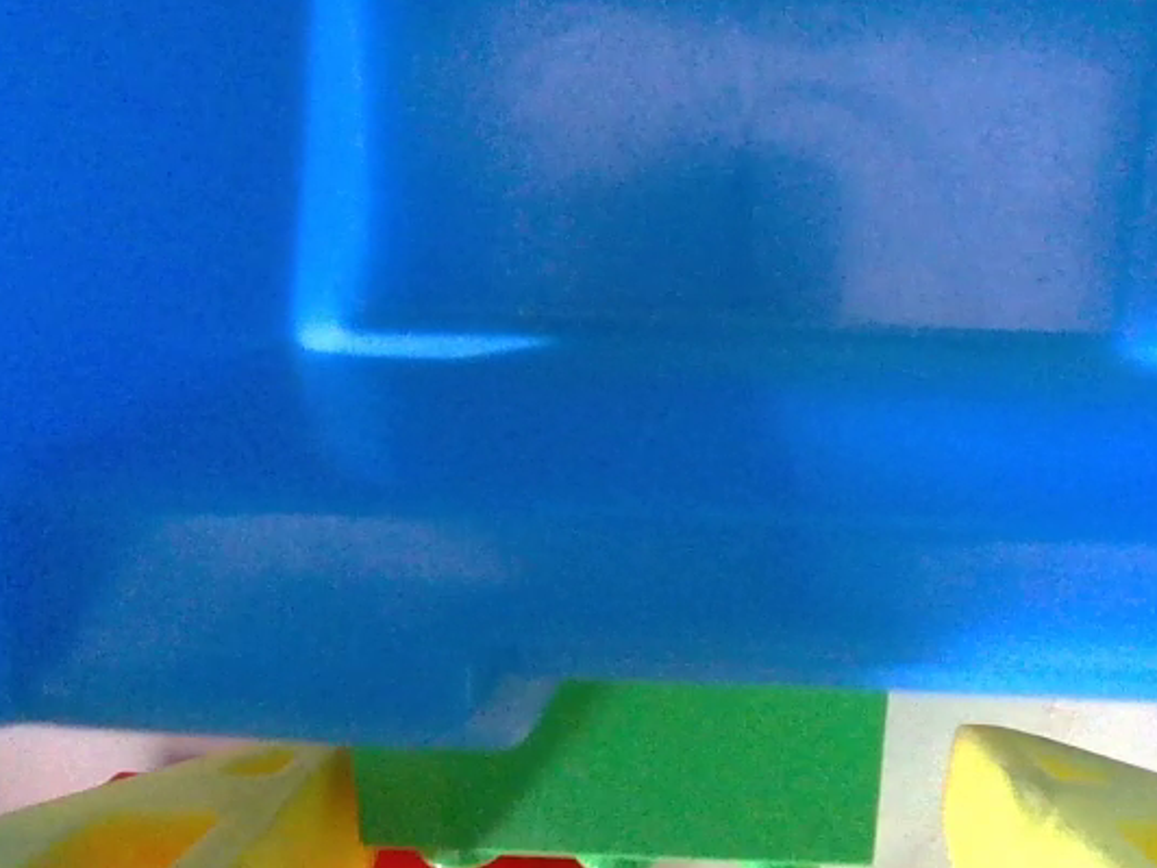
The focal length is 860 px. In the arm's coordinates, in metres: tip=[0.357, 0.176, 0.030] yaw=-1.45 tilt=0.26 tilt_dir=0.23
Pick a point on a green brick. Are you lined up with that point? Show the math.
Green brick: pixel (660, 775)
Going straight down, the gripper lands at: (667, 764)
Error right in the image ≈ 0.000 m
Error up in the image ≈ 0.010 m
Image right, in the arm's axes = (cos(yaw), sin(yaw)) = (cos(-1.45), sin(-1.45)) = (0.121, -0.993)
Image up, in the arm's axes = (-sin(yaw), cos(yaw)) = (0.993, 0.121)
Move = error right × image right + error up × image up = 0.000 × (0.121, -0.993) + 0.010 × (0.993, 0.121) = (0.010, 0.001) m
Goal = tip + move = (0.357, 0.176) + (0.010, 0.001) = (0.367, 0.177) m
Length of the move = √(0.010² + 0.001²) = 0.010 m
Lined up (within 0.02 m)? 0.010 < 0.02, so yes
